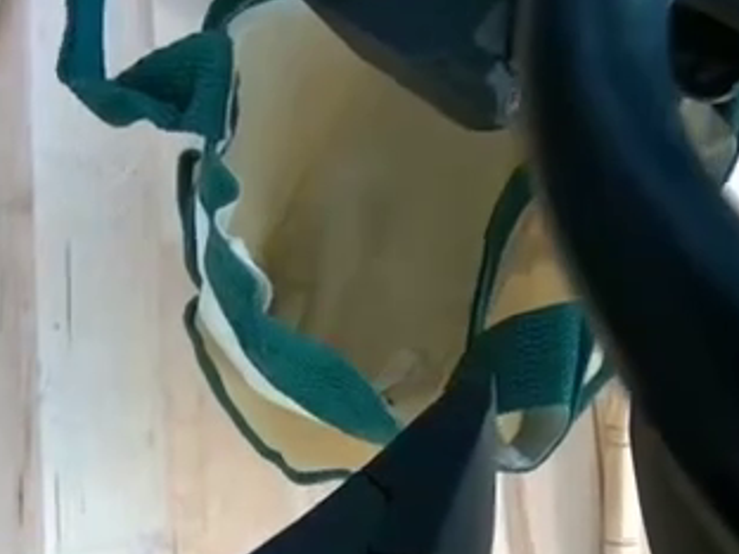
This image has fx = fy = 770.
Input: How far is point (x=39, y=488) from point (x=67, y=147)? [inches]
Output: 5.2in
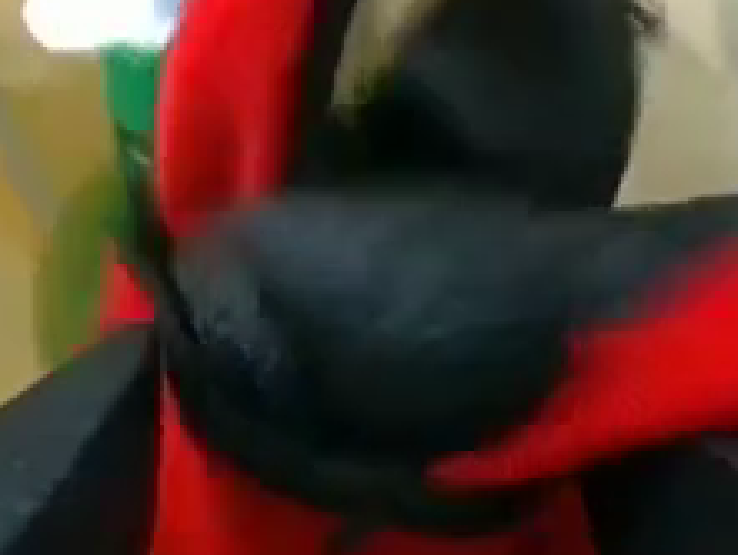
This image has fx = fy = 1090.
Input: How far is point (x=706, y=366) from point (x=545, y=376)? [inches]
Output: 0.5in
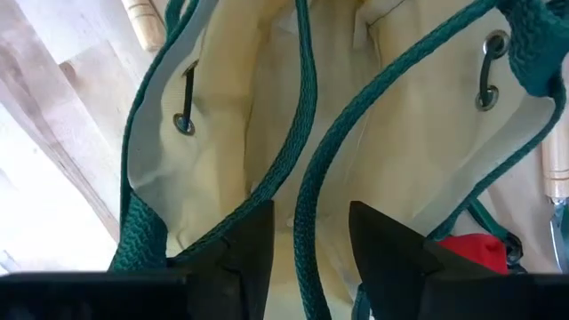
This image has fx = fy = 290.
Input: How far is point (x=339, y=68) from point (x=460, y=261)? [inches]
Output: 7.1in
